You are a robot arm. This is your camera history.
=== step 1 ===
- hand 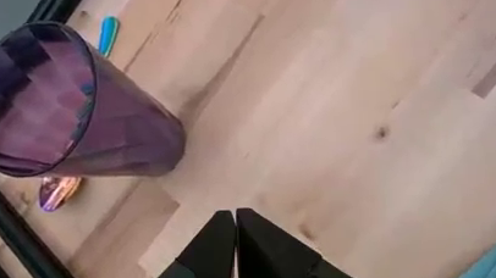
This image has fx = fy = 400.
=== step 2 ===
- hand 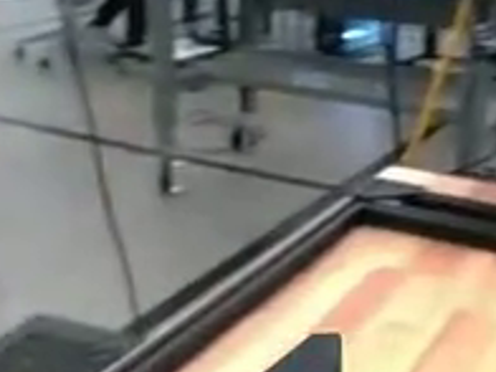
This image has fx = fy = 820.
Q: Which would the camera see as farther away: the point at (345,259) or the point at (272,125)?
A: the point at (272,125)
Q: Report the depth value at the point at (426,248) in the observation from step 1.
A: 29.9 centimetres
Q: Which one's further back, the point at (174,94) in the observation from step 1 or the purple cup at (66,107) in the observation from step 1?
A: the point at (174,94) in the observation from step 1
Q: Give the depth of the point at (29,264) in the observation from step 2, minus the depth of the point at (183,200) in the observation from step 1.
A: 227.0 centimetres
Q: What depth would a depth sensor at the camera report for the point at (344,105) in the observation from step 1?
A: 32.9 centimetres
